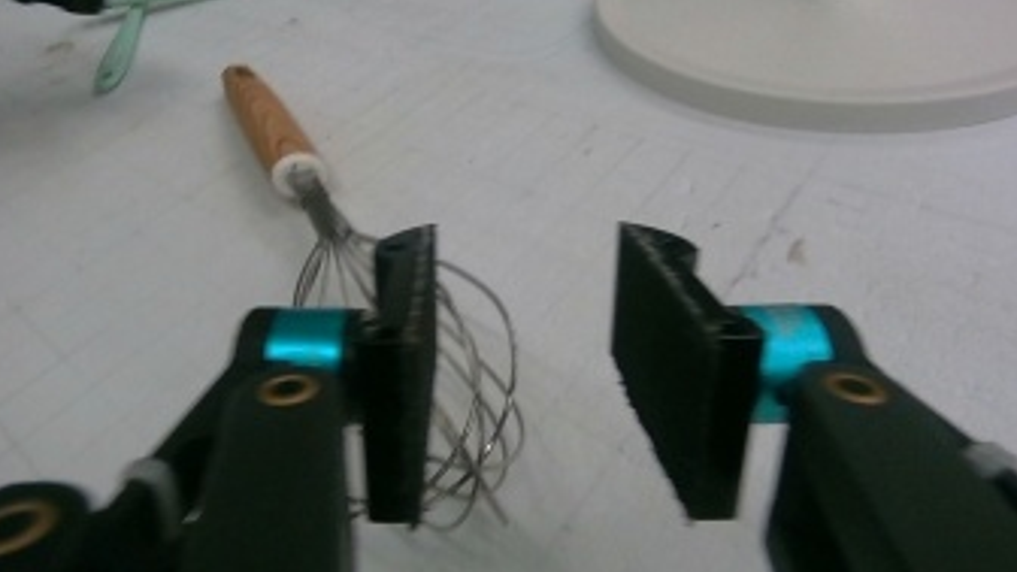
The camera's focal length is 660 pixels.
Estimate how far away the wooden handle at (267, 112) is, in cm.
27.5
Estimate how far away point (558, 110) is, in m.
0.274
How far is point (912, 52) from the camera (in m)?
0.248
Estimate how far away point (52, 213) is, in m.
0.271
